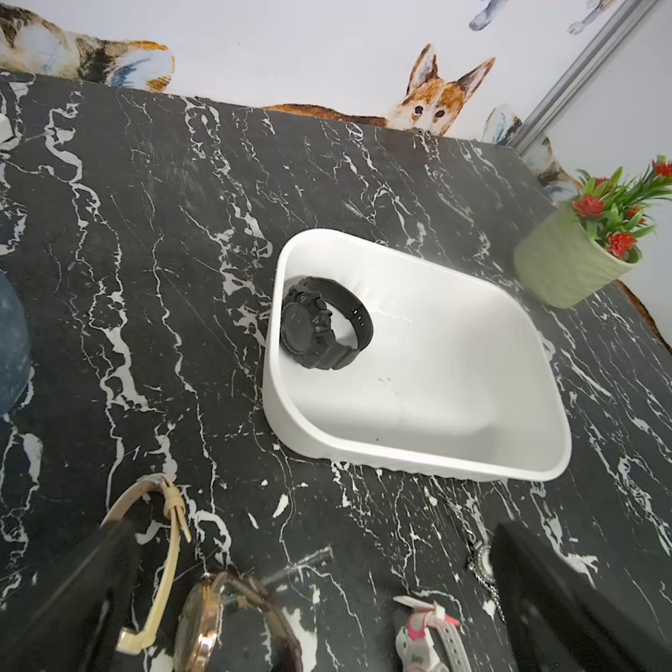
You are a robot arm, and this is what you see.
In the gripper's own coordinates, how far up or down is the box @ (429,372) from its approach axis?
10.4 cm down.
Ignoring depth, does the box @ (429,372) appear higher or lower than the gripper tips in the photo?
Higher.
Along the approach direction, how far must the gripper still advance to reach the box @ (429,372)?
23.1 cm.
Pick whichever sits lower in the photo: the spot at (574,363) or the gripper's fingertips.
The gripper's fingertips.
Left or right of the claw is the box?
Right.
